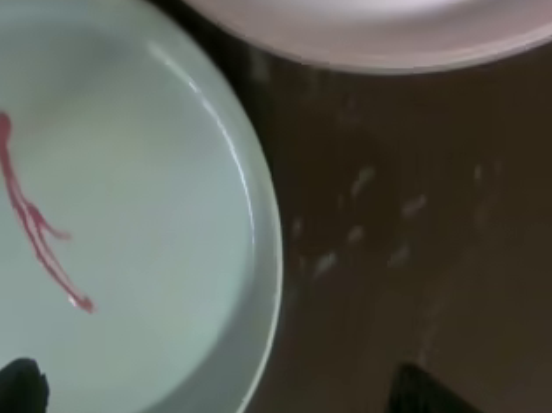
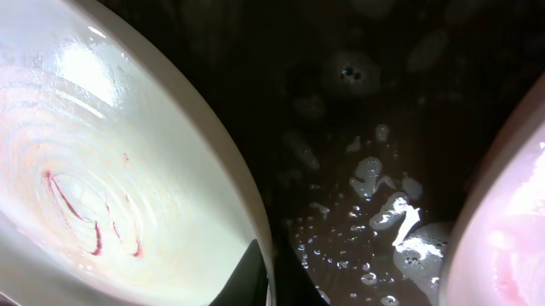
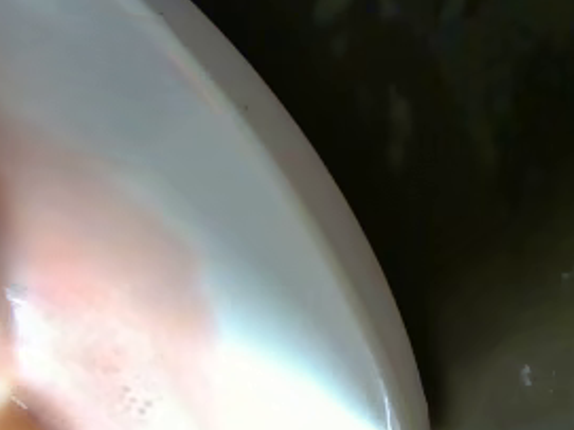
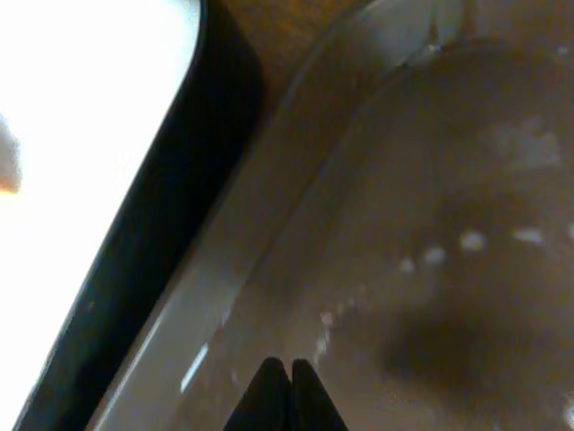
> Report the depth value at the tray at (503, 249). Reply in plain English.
Somewhere near 3.9 inches.
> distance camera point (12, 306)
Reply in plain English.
That's 5.8 inches.
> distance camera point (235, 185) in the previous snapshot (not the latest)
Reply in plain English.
Maybe 3.9 inches.
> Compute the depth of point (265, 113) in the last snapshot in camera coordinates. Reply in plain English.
It's roughly 4.7 inches from the lens.
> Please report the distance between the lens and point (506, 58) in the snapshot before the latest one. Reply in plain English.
Close to 3.0 inches.
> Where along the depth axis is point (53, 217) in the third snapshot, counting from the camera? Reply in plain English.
Depth: 4.6 inches.
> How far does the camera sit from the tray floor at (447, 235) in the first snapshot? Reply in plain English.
7.2 inches.
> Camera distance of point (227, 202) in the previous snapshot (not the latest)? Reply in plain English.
Point (227, 202) in the previous snapshot (not the latest) sits about 3.9 inches away.
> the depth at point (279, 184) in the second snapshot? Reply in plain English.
Roughly 3.3 inches.
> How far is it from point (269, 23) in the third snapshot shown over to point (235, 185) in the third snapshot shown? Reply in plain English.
0.9 inches
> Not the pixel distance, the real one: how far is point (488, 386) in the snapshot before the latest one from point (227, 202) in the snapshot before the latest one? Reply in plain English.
I'd say 1.8 inches.
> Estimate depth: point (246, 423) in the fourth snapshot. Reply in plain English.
That's 2.5 inches.
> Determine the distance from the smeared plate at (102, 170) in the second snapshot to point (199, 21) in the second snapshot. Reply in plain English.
Approximately 2.8 inches.
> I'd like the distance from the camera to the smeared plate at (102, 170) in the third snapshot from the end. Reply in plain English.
About 4.1 inches.
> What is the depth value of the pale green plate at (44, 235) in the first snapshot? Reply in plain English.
The pale green plate at (44, 235) in the first snapshot sits about 8.2 inches away.
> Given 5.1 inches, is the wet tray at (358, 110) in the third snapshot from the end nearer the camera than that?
Yes
